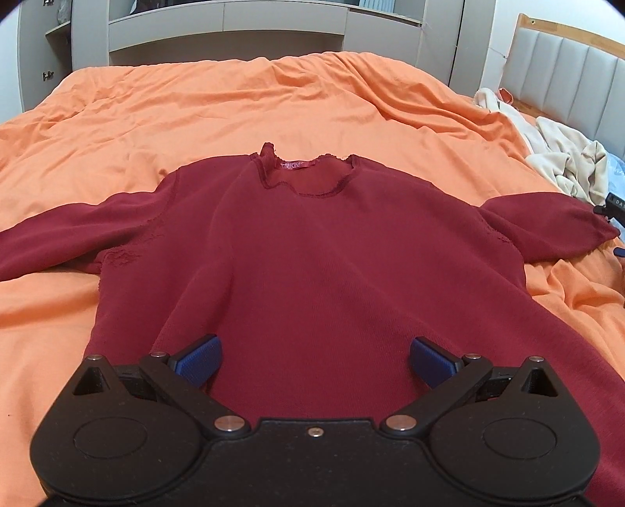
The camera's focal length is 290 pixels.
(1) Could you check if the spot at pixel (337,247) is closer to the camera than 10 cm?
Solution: nope
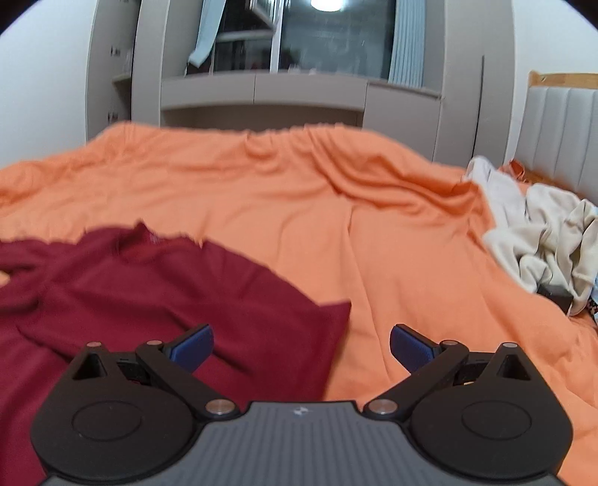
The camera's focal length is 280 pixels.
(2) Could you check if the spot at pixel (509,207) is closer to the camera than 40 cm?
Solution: nope
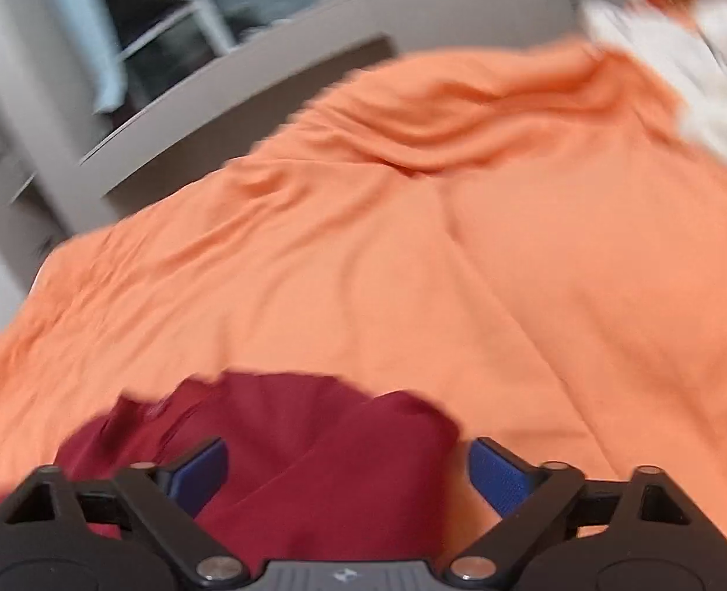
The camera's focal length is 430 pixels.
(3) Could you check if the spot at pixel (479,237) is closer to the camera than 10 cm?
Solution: nope
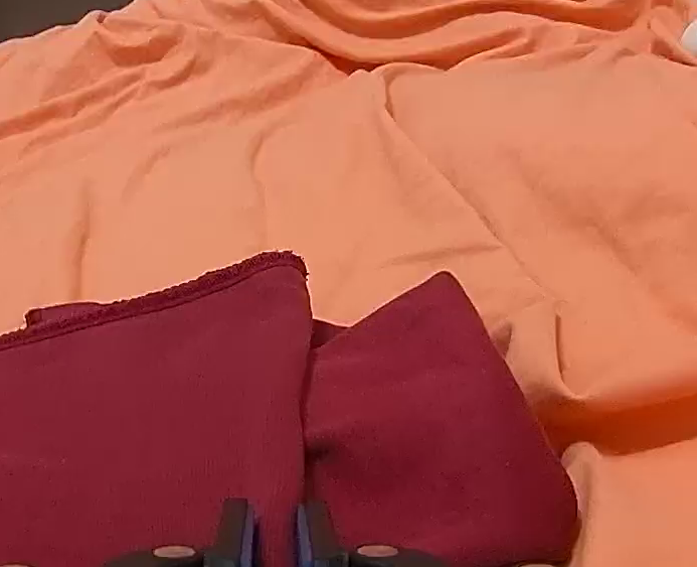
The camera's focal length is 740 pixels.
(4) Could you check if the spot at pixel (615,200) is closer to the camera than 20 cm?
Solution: nope
